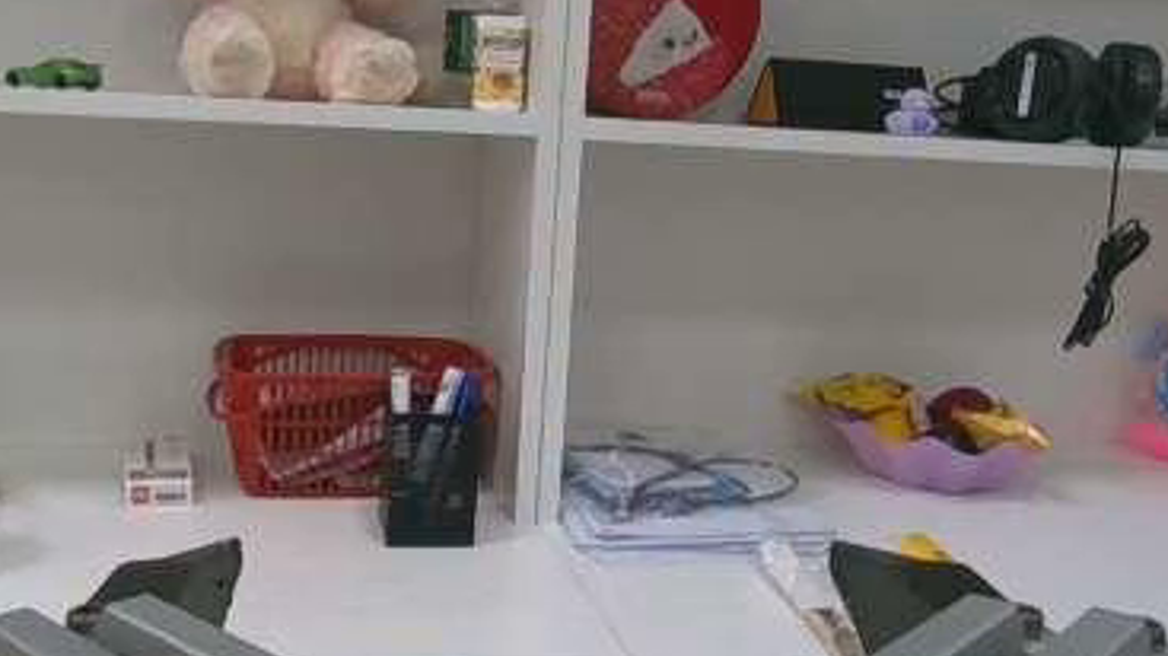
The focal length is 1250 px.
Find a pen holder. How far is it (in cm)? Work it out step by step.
Location: (434, 453)
Endpoints: (432, 418), (432, 546)
Apparent size = 546 - 418 = 128 px
True size: about 10.1 cm
Depth = focal length * true size / apparent size = 1250 * 10.1 / 128 = 98.6 cm
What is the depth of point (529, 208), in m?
1.026
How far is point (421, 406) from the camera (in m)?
1.036
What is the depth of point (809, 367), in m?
1.351
